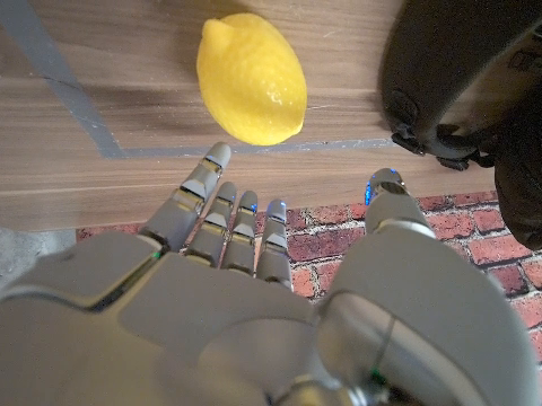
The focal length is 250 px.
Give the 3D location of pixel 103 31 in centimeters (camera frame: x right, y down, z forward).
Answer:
(-9.3, -8.8, 13.9)

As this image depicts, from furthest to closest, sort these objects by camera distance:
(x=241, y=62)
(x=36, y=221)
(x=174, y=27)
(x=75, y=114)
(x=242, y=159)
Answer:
(x=36, y=221), (x=242, y=159), (x=75, y=114), (x=174, y=27), (x=241, y=62)

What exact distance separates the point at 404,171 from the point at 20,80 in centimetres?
48.5

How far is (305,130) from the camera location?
0.878 feet

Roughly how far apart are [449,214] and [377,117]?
0.52m

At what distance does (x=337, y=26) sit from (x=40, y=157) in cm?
27.4

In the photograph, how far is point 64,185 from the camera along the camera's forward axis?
28.6 centimetres

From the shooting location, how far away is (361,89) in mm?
224

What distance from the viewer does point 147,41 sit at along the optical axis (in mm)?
149

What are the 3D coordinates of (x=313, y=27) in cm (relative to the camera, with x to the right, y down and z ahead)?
(2.6, -10.1, 16.1)

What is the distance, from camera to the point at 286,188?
42.6cm

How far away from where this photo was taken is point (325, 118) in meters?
0.26

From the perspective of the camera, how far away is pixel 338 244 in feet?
1.85

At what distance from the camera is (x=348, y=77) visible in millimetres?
207

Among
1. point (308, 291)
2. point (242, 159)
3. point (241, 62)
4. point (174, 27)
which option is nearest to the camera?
point (241, 62)

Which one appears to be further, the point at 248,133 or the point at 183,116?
the point at 183,116

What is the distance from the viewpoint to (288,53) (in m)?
0.14

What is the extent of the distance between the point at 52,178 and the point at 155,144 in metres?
0.13

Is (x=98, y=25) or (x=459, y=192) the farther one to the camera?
(x=459, y=192)

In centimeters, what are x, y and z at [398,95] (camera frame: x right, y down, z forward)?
(9.9, -7.8, 20.4)

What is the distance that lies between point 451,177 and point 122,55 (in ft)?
1.92

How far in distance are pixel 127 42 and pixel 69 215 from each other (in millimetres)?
334

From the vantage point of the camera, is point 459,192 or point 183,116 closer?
point 183,116
